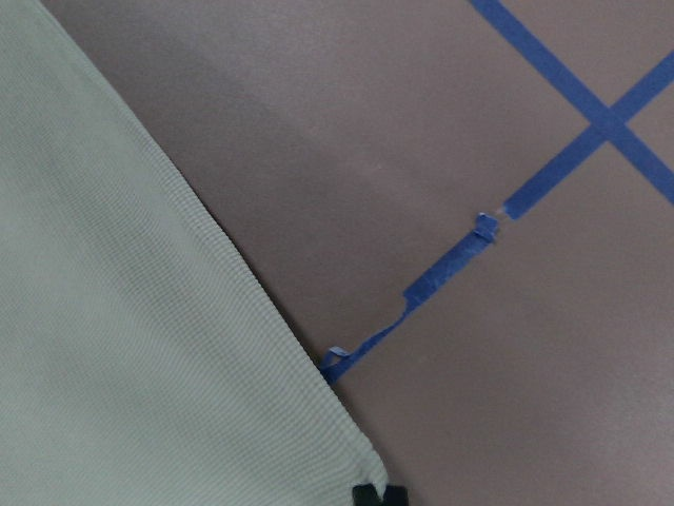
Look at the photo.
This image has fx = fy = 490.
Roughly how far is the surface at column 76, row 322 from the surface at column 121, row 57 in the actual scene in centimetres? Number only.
13.7
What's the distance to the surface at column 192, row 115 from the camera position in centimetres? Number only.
24.6
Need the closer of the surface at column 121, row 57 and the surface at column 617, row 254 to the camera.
surface at column 617, row 254
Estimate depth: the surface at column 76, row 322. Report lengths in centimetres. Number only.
22.6
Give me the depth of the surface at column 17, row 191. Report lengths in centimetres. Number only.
24.4
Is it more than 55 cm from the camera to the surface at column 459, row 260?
nope
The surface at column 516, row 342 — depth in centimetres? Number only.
21.8
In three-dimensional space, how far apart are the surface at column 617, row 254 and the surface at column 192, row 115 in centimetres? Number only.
21.1
